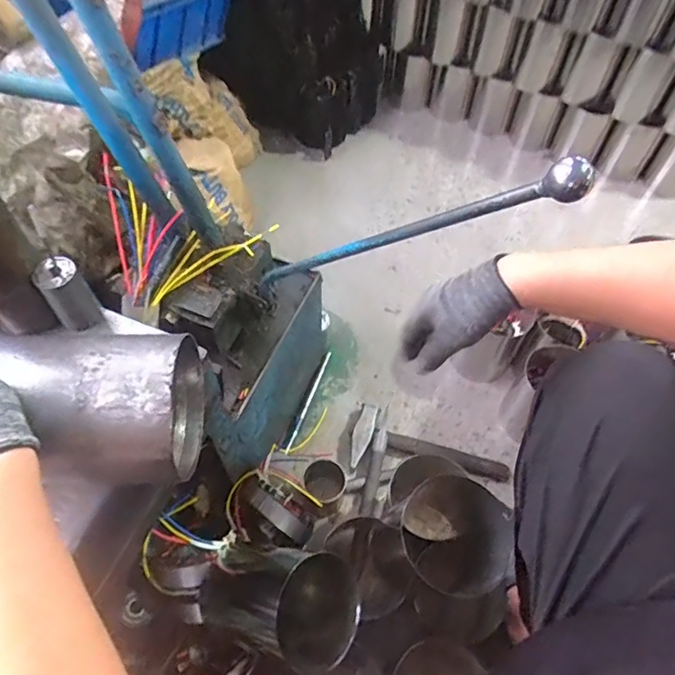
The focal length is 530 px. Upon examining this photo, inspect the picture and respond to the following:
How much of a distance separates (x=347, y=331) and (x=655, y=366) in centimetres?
67.4

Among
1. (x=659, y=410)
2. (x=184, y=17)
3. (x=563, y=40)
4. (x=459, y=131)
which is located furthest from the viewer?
(x=459, y=131)

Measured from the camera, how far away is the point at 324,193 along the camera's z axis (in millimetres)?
1322

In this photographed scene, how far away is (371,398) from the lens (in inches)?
39.28

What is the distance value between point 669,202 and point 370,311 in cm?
82.2

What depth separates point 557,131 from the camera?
1380 mm

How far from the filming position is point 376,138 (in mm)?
1438

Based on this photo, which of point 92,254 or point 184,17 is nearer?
point 92,254

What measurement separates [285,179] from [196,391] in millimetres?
952

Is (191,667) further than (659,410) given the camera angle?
Yes

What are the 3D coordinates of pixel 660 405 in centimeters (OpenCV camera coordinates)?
(27.9, 5.9, 46.0)

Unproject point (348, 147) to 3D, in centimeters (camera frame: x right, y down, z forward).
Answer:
(2.9, -50.5, 141.4)

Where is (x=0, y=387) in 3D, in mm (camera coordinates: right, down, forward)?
(-226, 34, 356)

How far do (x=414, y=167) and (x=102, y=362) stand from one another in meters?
1.178

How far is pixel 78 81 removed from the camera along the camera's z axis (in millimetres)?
507

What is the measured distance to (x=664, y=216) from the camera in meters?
1.311

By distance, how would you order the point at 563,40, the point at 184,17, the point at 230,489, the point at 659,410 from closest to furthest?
the point at 659,410 < the point at 230,489 < the point at 184,17 < the point at 563,40

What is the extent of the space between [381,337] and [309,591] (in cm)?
57.6

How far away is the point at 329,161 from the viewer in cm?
137.8

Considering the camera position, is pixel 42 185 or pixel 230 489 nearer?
pixel 42 185

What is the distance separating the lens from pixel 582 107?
4.295 ft

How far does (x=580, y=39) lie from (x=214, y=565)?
1.319m

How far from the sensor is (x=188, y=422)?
18.78 inches
